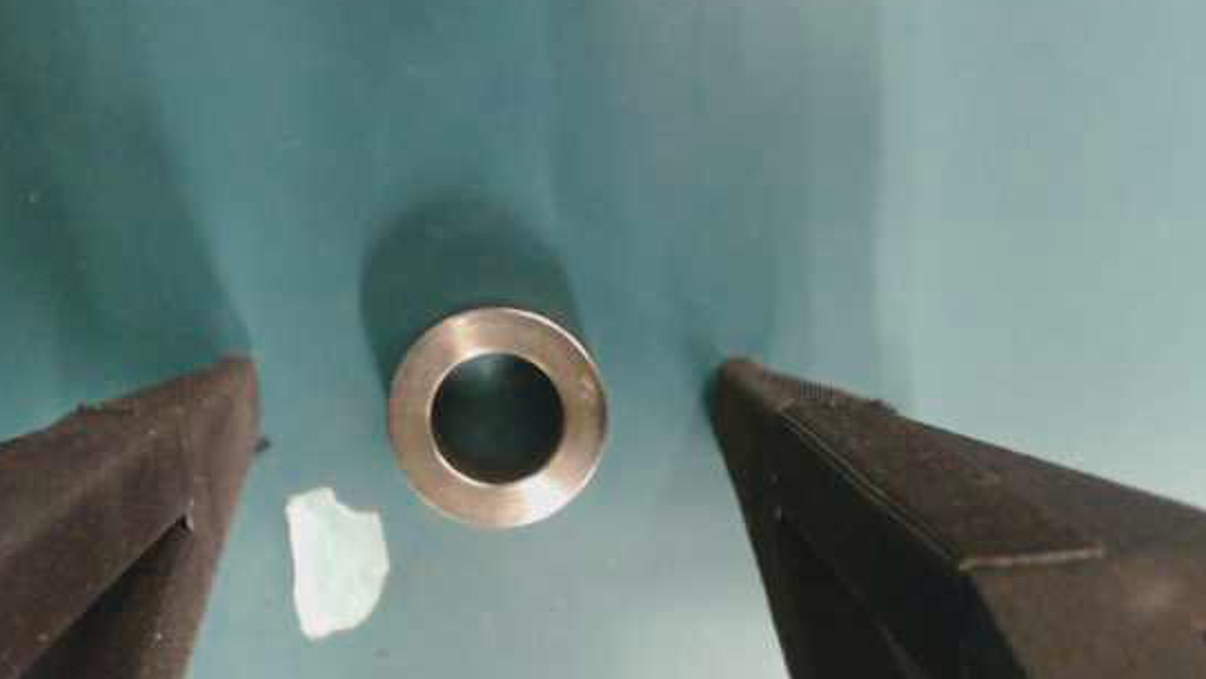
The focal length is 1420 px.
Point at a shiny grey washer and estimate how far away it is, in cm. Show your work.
Position in the image: (477, 332)
Edge pixels: (498, 308), (498, 526)
Size in the image = 526 - 308 = 218 px
Real size ≈ 2.3 cm
Depth = focal length × real size / size in the image = 1420 × 2.3 / 218 = 15.0 cm
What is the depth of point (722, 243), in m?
0.153
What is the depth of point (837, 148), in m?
0.151
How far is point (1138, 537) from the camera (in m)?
0.090
